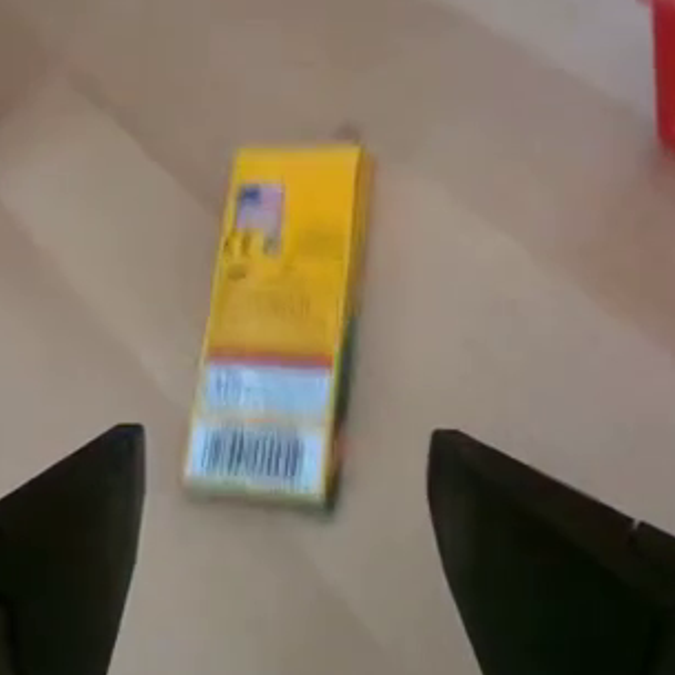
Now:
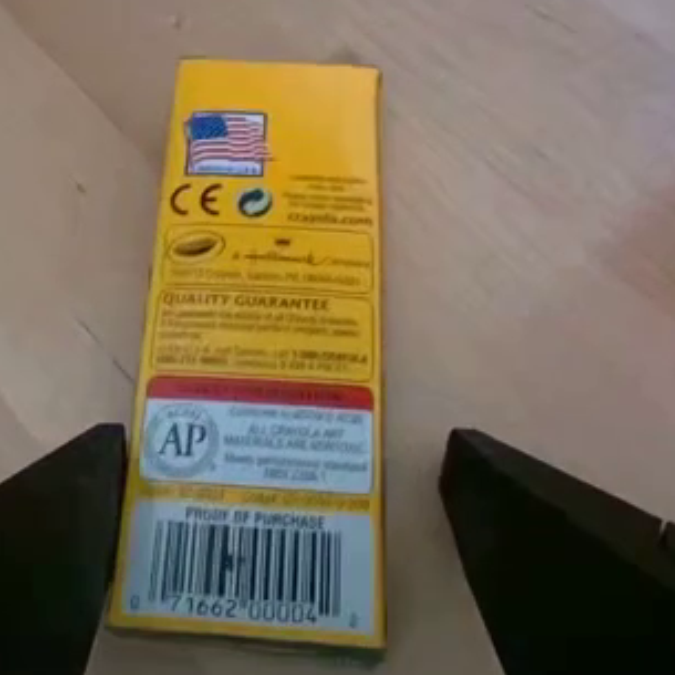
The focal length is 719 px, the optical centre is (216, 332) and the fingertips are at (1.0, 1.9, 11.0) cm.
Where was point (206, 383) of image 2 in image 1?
[238, 355]
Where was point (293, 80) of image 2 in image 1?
[304, 163]
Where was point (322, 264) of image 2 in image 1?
[309, 283]
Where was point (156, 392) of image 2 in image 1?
[210, 362]
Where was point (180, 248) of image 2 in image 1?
[229, 275]
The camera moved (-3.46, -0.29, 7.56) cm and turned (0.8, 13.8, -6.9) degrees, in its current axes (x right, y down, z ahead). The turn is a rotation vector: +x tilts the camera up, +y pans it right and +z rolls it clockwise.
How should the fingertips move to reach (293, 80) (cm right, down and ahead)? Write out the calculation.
Match in image 1: (304, 163)
Lens distortion: small
With the camera's turn undone = (304, 163) rotated by (-0.8, -13.8, 6.9) degrees = (149, 175)
Shift in x = 149 - 293 = -144 px
Pixels from centre = 149 - 216 = -67 px
Depth = (focal length · move right - pixels from centre · move ahead) / shift = (719 · (-3.46) - (-67) · 7.56) / (-144) = (-2487.74 - (-506.52)) / (-144) = -1981.22 / (-144) = 13.8 cm
Right of the camera = (x - centre x) · depth / focal length = (293 - 216) · 13.8 / 719 = 1.5 cm
Down from the camera = (y - centre y) · depth / focal length = (80 - 332) · 13.8 / 719 = -4.8 cm
Offset = (right, down, depth) - fingertips = (1.5, -4.8, 13.8) - (1.0, 1.9, 11.0) = (0.5, -6.7, 2.8) cm
Would closing now pinch that exact spot? no
